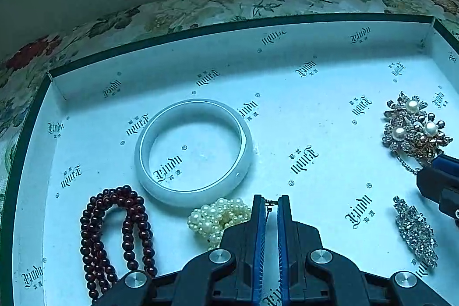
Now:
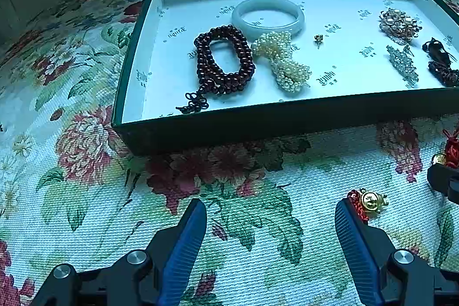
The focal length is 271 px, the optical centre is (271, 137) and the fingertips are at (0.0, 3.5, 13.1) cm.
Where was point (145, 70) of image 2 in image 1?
[37, 260]
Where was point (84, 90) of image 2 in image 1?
out of view
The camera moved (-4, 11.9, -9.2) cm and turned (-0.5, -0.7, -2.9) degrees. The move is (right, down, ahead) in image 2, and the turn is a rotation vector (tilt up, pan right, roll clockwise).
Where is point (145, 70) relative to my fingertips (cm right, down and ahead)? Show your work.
Match in image 1: (37, 260)
Lens distortion: too large to triangulate
Estimated depth ≈ 19.7 cm
Right of the camera ≈ -10.2 cm
Down from the camera ≈ -5.4 cm
Offset = (right, down, depth) - fingertips = (-10.2, -5.4, 19.7) - (0.0, 3.5, 13.1) = (-10.2, -8.9, 6.6) cm
Between the fingers? no
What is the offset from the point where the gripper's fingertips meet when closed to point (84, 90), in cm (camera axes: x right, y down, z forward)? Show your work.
Match in image 1: out of view, so can't triangulate
Estimated depth ≈ 19.4 cm
Right of the camera ≈ -16.5 cm
Down from the camera ≈ -4.1 cm
Offset = (right, down, depth) - fingertips = (-16.5, -4.1, 19.4) - (0.0, 3.5, 13.1) = (-16.5, -7.6, 6.3) cm
Between the fingers? no
